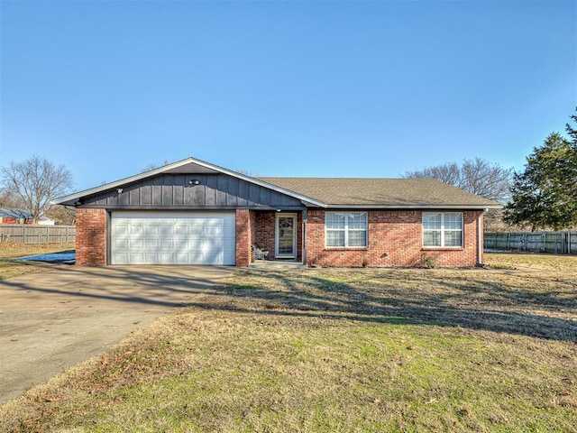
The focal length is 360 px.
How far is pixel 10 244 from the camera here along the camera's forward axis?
89.6 feet

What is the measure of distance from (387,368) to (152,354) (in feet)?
9.33

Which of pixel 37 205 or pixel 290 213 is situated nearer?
pixel 290 213

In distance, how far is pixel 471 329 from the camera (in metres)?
5.60

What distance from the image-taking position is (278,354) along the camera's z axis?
175 inches

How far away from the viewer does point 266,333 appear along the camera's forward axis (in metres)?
5.36

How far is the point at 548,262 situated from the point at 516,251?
405 inches

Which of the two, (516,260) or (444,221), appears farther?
(516,260)

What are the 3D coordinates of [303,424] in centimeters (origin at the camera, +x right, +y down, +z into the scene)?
(12, 166, 286)

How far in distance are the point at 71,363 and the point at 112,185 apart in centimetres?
1132

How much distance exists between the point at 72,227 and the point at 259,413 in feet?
120

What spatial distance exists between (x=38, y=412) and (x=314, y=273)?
1004cm

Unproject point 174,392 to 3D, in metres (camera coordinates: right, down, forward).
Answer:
(-1.08, 1.67, 3.40)

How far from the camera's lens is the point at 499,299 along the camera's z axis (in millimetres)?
8305

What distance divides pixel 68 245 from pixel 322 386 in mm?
33787

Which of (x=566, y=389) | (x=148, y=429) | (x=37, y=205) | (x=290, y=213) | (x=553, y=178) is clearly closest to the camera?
(x=148, y=429)

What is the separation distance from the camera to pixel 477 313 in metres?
6.77

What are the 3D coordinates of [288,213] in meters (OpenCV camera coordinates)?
(0.02, -0.15, 17.14)

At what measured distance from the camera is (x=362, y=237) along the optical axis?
15133 millimetres

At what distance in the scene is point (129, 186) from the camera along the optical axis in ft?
47.5

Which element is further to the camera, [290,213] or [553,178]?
[553,178]

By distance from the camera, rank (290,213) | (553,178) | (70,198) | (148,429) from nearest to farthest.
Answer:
(148,429) → (70,198) → (290,213) → (553,178)

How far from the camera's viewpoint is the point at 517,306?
7500 millimetres
